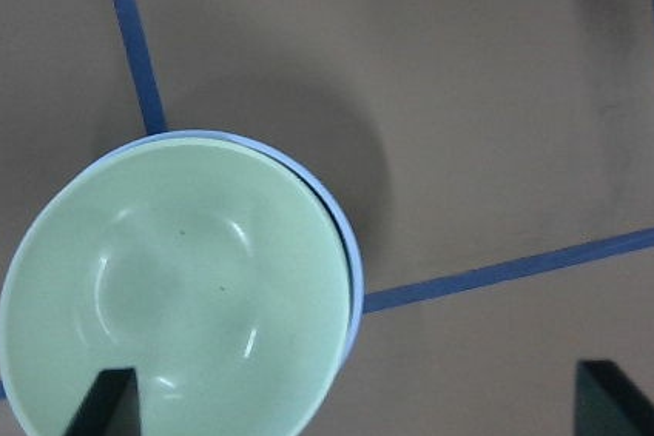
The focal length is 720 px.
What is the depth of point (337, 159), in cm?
34.3
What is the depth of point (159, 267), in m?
0.34
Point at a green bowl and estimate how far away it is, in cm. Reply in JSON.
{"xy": [188, 264], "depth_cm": 33.9}
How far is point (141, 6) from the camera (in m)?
0.33
